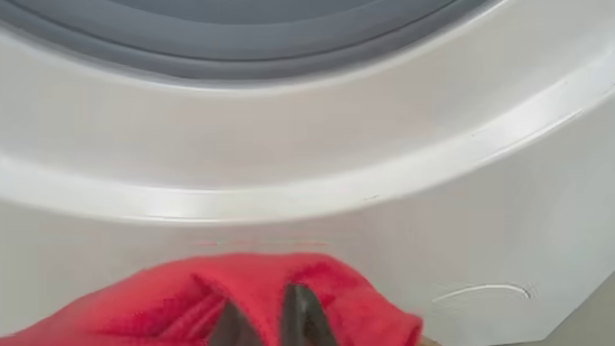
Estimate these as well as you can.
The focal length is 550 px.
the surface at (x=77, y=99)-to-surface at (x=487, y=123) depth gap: 4.8 centimeters
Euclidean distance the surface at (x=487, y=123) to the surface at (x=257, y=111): 11.9 centimeters
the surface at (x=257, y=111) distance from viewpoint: 26.4 centimeters
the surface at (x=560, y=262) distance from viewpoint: 39.6 centimeters
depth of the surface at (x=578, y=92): 27.4 centimeters
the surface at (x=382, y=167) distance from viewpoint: 29.7 centimeters
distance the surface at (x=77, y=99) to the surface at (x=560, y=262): 33.7 centimeters
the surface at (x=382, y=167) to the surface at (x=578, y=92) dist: 10.2 centimeters
